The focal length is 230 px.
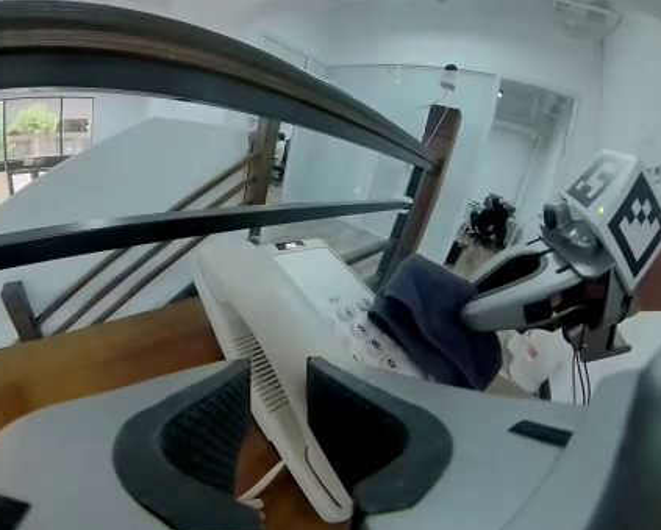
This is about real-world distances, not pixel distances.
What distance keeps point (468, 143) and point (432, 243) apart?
4.993ft

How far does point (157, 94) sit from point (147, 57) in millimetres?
41

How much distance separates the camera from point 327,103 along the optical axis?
332mm

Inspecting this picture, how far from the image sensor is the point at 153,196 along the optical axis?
4.679 ft

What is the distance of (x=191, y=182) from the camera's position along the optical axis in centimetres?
161.0

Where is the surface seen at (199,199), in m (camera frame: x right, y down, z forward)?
(-1.068, -0.543, 1.696)

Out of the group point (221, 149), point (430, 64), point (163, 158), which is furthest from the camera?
point (430, 64)

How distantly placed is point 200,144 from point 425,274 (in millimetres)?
1982

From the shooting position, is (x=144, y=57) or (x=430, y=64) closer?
(x=144, y=57)

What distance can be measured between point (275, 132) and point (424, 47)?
2868 millimetres

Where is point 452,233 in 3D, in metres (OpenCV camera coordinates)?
(1.800, -0.436, 3.384)

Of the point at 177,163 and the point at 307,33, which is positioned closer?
the point at 177,163

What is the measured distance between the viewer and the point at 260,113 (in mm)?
269

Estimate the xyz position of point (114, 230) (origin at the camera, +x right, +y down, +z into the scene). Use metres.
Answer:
(-0.247, -0.037, 0.201)

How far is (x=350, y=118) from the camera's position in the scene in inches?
15.73

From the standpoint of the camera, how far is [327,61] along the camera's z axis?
11.636 ft

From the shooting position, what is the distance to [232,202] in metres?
1.977

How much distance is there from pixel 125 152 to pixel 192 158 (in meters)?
0.523

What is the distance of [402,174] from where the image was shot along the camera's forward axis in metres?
3.434

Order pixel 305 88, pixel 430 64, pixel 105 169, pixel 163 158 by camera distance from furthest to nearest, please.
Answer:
1. pixel 430 64
2. pixel 163 158
3. pixel 105 169
4. pixel 305 88

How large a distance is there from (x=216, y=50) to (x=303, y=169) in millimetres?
4498

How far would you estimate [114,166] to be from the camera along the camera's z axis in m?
1.139

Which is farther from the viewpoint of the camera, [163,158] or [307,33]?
[307,33]
